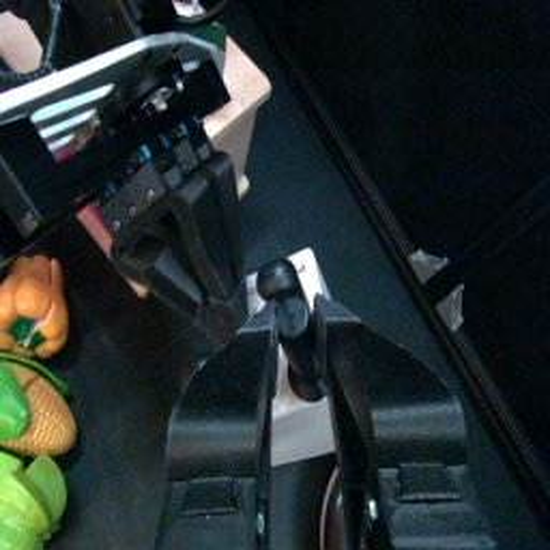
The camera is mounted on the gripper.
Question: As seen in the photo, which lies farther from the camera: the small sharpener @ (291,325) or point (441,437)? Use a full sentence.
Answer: Between point (441,437) and the small sharpener @ (291,325), the one that lies farther from the camera is the small sharpener @ (291,325).

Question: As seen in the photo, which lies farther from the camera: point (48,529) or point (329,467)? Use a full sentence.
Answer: Between point (329,467) and point (48,529), the one that lies farther from the camera is point (329,467).

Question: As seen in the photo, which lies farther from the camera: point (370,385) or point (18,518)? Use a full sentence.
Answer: Between point (18,518) and point (370,385), the one that lies farther from the camera is point (18,518).

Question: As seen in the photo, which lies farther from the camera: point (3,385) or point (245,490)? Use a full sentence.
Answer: Between point (245,490) and point (3,385), the one that lies farther from the camera is point (3,385).

